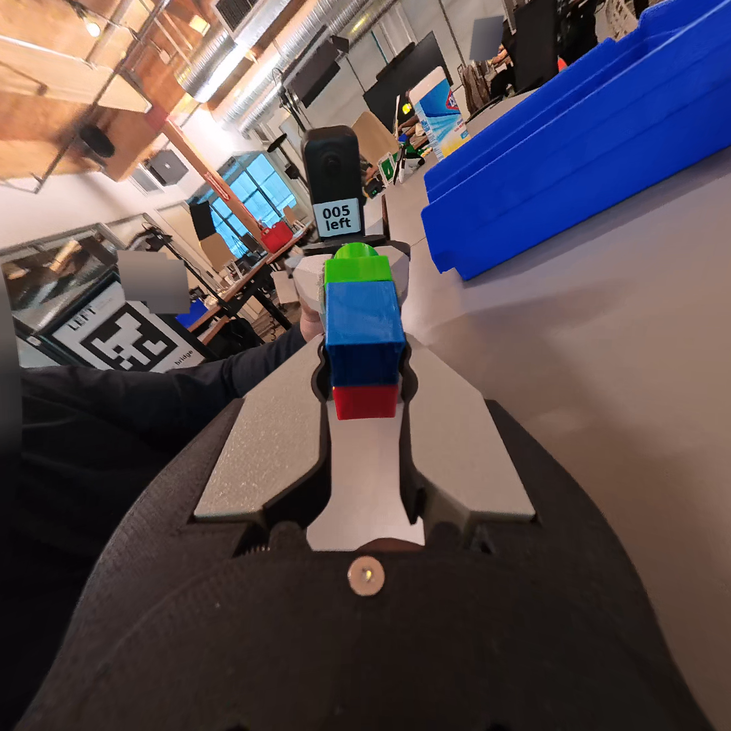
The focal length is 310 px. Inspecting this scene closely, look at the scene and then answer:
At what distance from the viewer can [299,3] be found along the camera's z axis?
14.379ft

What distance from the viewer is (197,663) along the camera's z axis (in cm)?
4.1

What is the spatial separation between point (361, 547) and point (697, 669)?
15.2 centimetres

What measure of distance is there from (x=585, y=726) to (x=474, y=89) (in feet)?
20.130

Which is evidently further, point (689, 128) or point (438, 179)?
point (438, 179)

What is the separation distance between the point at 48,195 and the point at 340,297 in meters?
5.478

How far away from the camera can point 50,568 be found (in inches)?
10.69

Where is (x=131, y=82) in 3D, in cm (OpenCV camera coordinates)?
(-284.3, -344.0, 372.7)

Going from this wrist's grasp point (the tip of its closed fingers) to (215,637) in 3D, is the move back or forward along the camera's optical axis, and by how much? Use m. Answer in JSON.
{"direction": "back", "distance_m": 0.109}

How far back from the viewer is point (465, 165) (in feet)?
1.500

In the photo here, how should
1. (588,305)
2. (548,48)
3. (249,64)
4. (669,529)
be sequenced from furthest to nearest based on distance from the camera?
(249,64) → (548,48) → (588,305) → (669,529)

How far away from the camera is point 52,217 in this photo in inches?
139.93

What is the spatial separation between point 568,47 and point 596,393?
4738 mm

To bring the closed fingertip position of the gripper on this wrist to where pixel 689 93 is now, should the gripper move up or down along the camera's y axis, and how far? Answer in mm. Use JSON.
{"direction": "up", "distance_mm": 197}

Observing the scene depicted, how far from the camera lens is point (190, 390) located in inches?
17.55

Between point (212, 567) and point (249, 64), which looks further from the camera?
point (249, 64)

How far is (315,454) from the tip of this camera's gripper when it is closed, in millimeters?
86

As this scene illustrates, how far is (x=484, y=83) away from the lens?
4357 millimetres

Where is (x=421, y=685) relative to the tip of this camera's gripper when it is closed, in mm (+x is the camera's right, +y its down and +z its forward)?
(8, 56, -113)

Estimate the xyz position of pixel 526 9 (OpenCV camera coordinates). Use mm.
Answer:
(887, -1957, 1687)

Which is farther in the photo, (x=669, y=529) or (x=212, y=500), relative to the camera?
(x=669, y=529)

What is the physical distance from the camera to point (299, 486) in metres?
0.068

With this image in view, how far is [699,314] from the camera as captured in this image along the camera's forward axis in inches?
6.99

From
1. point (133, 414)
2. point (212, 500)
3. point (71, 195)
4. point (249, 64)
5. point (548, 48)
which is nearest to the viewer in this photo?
point (212, 500)

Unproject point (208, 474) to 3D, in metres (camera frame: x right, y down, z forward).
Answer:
(-0.036, 0.025, 0.070)

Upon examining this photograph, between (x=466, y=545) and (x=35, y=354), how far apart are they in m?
4.402

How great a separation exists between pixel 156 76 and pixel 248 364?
552.6 centimetres
